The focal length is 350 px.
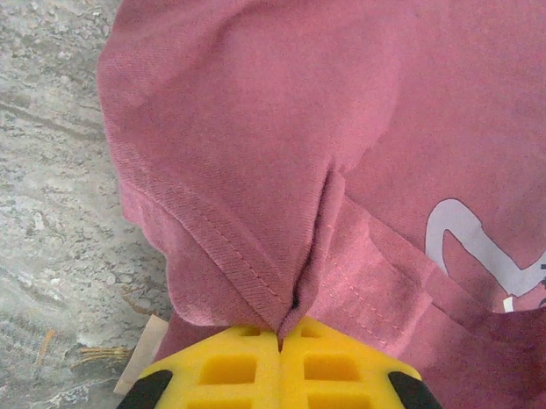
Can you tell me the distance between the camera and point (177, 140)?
9.8 centimetres

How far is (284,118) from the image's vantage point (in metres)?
0.104

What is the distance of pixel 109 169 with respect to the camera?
0.119 meters

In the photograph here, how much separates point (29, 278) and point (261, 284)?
8.5 cm

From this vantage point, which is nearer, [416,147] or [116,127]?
[116,127]

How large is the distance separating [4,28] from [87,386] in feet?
0.404

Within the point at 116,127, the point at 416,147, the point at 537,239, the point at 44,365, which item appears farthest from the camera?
the point at 537,239

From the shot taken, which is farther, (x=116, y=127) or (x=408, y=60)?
(x=408, y=60)

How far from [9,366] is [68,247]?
1.73 inches

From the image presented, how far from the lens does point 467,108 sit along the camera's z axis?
0.149 m

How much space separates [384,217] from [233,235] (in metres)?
0.068

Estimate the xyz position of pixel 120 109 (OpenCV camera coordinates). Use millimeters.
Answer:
(-44, -27, 99)

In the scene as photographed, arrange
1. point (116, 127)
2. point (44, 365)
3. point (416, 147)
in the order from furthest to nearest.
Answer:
point (416, 147) > point (44, 365) > point (116, 127)

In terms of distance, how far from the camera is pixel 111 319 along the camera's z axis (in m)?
0.123

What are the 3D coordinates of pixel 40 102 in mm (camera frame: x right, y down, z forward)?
(-76, -34, 113)

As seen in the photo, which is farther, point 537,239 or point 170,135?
point 537,239

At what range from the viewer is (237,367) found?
0.071m

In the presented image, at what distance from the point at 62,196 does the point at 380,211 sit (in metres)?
0.113

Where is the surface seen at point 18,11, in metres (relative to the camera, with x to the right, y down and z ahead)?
(-0.081, -0.061, 0.110)

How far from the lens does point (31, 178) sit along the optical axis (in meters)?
0.113

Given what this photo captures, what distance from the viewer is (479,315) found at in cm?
14.4

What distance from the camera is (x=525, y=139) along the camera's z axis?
15.9 cm

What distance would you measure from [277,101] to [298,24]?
0.100 feet
